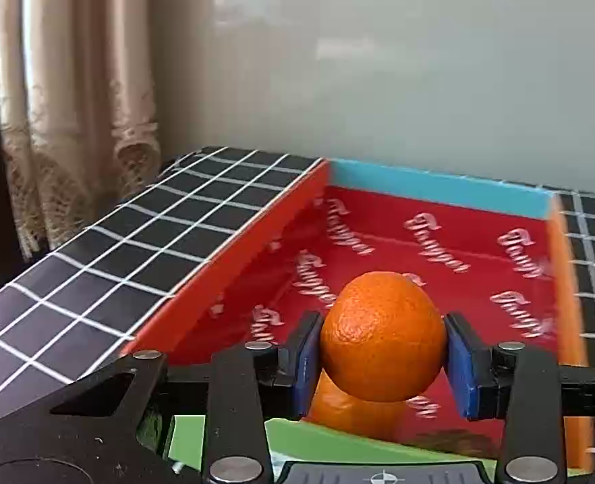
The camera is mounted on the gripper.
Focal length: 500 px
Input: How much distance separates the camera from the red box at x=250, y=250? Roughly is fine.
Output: about 0.27 m
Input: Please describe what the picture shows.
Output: A black gripper with blue pads holds an orange above an open box with a red interior and white lettering, which rests on a dark surface with a white grid pattern.
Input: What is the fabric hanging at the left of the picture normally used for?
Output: It is a curtain, which is normally used to cover a window and block light.
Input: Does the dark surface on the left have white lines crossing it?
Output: Yes, the dark surface on the left has white lines crossing it.
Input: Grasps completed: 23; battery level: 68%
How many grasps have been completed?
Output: A total of 23 grasps have been completed.
